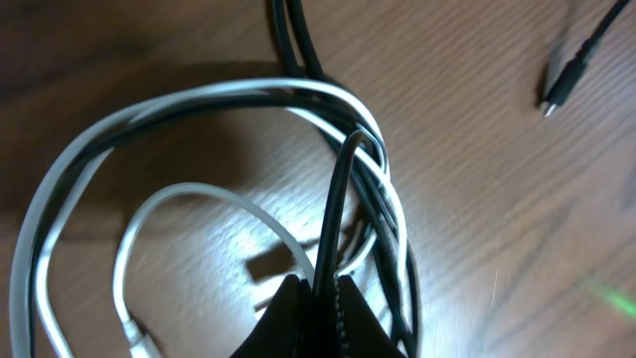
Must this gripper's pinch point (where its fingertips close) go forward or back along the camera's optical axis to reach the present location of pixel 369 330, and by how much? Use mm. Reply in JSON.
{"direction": "back", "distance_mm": 31}

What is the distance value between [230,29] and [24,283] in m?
0.112

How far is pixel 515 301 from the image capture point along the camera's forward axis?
0.197 meters

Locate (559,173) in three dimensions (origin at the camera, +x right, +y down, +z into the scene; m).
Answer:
(0.134, -0.003, 0.179)

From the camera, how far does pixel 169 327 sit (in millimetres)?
132

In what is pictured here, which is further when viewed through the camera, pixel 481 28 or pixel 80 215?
pixel 481 28

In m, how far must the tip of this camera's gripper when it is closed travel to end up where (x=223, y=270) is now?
0.054

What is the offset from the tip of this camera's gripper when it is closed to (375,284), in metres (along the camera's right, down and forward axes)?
(0.027, 0.017, 0.061)

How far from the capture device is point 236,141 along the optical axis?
120 millimetres

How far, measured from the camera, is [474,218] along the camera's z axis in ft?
0.550

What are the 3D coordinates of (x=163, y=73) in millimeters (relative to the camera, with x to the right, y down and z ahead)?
(-52, -35, 107)

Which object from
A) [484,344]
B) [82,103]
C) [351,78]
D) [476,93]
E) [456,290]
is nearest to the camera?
[82,103]

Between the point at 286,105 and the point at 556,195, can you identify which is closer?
the point at 286,105

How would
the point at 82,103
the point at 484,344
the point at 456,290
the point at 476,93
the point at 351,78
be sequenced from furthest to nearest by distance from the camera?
the point at 484,344 → the point at 456,290 → the point at 476,93 → the point at 351,78 → the point at 82,103

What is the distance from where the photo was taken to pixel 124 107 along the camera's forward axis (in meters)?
0.106

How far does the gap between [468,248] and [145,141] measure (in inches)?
6.32

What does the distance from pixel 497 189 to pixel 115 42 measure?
0.177 meters

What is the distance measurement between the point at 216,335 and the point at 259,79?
109 millimetres

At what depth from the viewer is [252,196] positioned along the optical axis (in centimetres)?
12.8

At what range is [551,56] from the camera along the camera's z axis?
155mm

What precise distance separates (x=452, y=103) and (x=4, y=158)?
16.7 centimetres

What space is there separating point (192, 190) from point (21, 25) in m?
0.068

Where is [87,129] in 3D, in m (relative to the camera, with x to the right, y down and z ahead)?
(-0.076, -0.016, 0.104)

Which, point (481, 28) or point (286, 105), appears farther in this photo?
point (481, 28)

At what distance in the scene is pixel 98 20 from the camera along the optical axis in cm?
9.8

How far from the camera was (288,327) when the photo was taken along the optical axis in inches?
2.58

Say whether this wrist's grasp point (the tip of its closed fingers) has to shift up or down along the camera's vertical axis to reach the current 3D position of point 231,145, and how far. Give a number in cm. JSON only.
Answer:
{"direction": "up", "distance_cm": 4.6}
